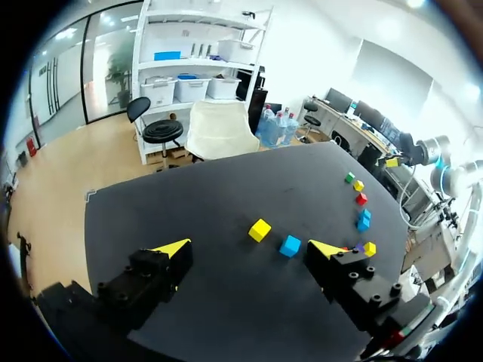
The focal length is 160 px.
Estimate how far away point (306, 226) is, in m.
0.370
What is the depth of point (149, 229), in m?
0.265
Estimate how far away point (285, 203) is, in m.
0.410
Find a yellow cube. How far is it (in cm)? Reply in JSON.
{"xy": [260, 229], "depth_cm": 30.2}
